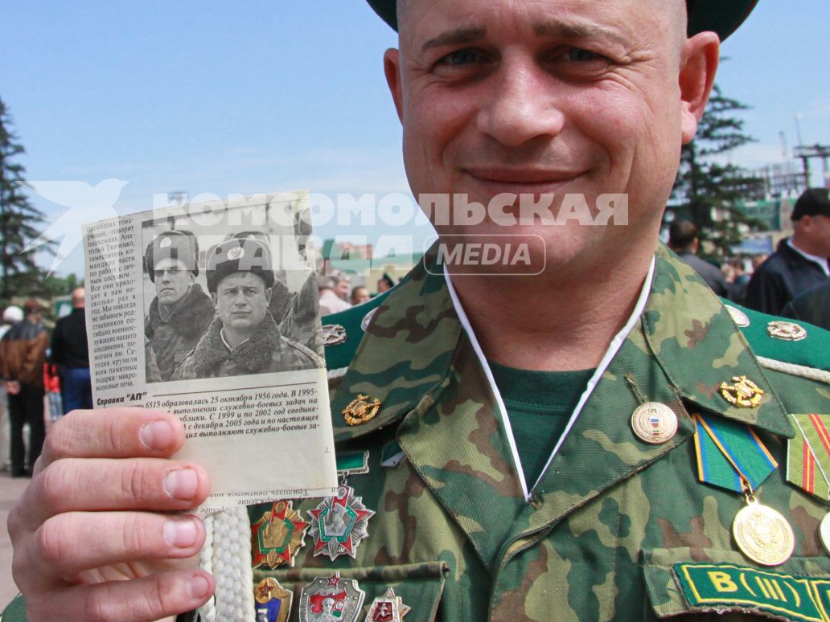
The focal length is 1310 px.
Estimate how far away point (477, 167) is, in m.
0.668
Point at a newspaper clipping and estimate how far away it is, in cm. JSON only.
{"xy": [216, 339], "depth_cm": 57.3}
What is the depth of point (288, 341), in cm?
57.1
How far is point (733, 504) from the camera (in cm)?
65.8
